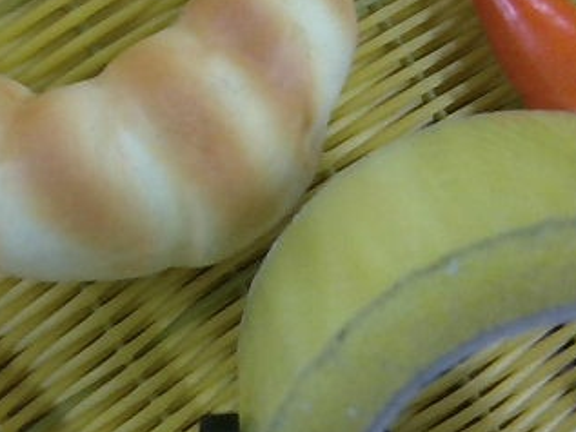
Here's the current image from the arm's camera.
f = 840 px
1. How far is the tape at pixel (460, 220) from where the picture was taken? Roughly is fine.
Around 5 inches
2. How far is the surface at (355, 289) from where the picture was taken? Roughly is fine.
Around 5 inches
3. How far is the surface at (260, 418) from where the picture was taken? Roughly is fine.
Around 5 inches
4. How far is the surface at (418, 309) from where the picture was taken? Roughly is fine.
Around 5 inches
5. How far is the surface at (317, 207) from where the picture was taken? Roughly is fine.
Around 6 inches
